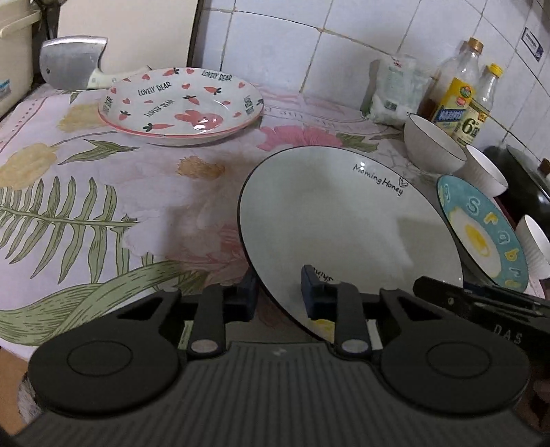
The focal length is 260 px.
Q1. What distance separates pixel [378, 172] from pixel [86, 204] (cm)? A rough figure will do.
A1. ~29 cm.

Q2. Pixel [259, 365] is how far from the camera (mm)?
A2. ~55 mm.

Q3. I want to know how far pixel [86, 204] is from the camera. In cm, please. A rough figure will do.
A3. ~17 cm.

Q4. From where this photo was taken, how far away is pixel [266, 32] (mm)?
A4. ~353 mm.

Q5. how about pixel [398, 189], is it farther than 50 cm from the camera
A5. No.

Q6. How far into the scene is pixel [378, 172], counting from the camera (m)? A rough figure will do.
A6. ~0.26 m.

